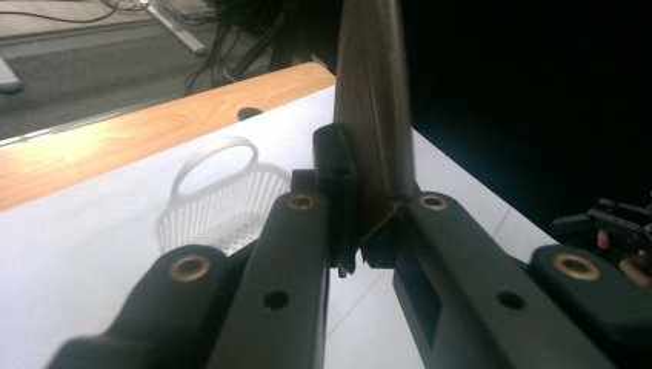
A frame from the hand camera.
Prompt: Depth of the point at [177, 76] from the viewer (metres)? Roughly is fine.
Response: 1.55 metres

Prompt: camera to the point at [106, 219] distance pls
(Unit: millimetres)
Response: 347 millimetres

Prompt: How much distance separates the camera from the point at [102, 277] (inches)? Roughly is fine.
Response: 12 inches

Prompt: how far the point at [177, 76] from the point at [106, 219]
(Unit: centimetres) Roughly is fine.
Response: 140 centimetres

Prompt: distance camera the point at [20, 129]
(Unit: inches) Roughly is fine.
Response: 44 inches

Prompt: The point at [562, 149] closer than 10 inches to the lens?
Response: no

